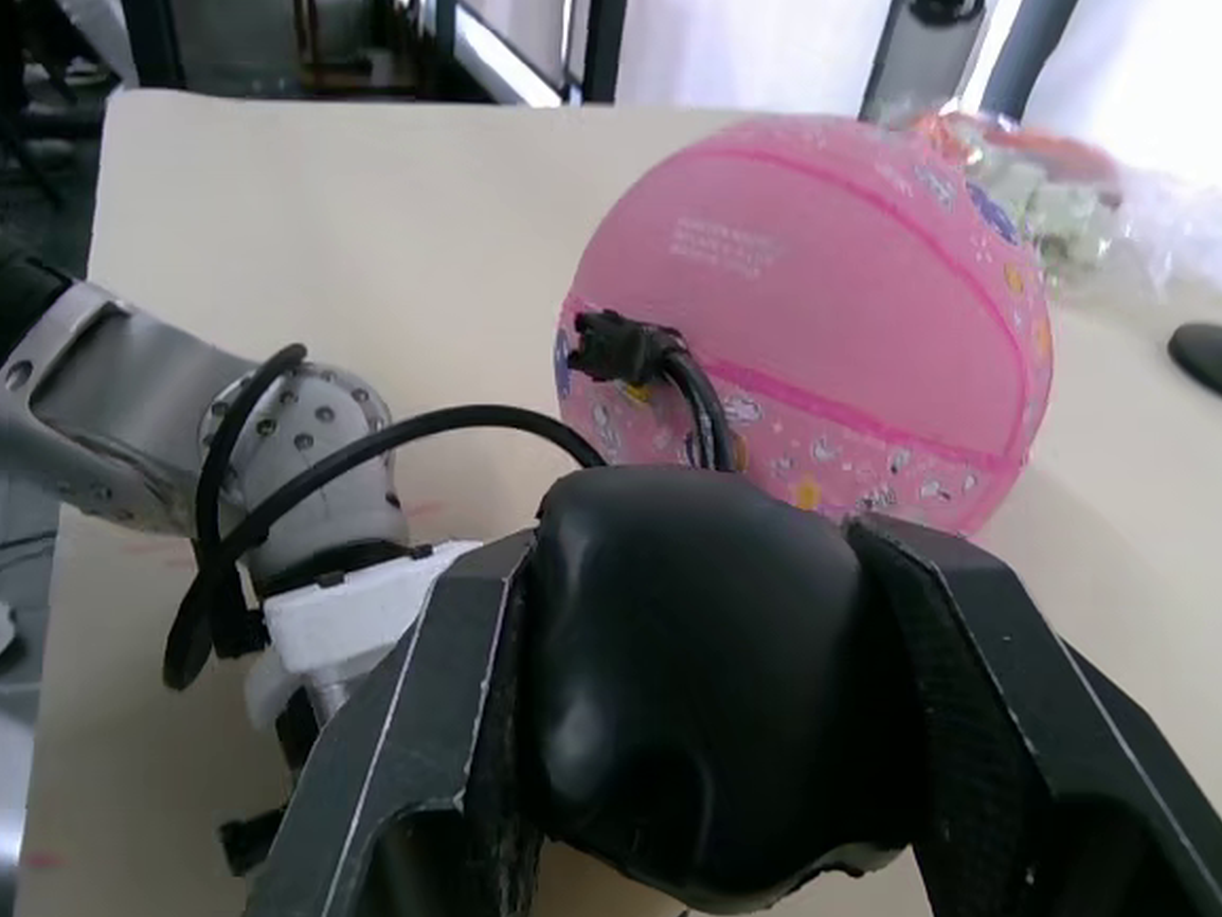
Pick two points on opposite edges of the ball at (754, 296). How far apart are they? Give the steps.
True span ≈ 16.3 cm
Opposite edges: (584, 254), (1050, 371)
Span in pixels = √((1050 - 584)² + (371 - 254)²) = 480 px
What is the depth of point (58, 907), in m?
0.224
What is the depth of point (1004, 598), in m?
0.069
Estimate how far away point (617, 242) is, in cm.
27.9
